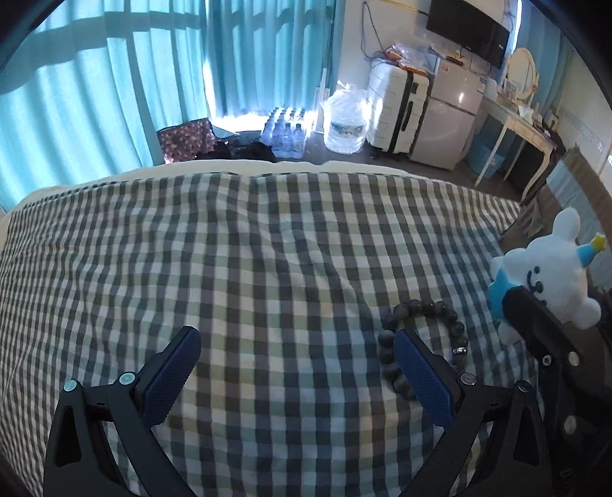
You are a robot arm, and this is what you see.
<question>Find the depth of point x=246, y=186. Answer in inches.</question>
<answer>8.0in</answer>
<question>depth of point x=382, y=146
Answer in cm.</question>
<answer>131.6cm</answer>
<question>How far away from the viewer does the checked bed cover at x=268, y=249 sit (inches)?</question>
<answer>6.9in</answer>
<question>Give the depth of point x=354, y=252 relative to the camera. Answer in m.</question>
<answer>0.179m</answer>
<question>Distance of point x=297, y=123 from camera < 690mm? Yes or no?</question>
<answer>no</answer>
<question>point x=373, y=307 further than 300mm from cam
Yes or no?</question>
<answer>no</answer>
